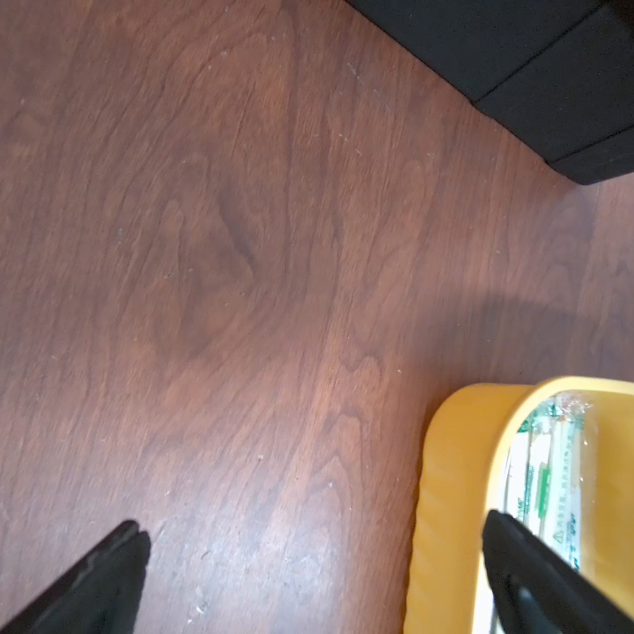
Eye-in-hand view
- How far from the tips of my gripper is the black toolbox at 621,84, in cm?
= 22.9
